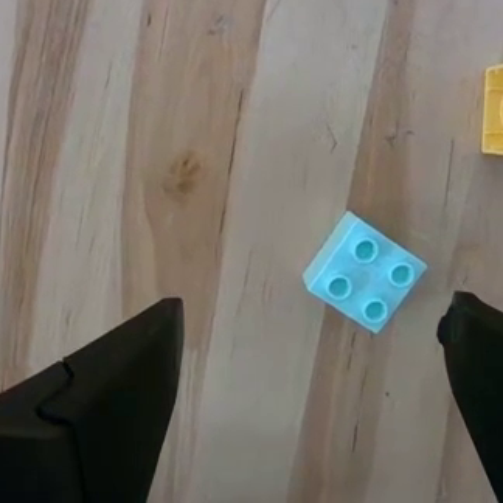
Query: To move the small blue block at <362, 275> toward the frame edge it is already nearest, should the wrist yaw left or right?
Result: left
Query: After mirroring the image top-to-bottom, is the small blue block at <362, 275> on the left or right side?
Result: right
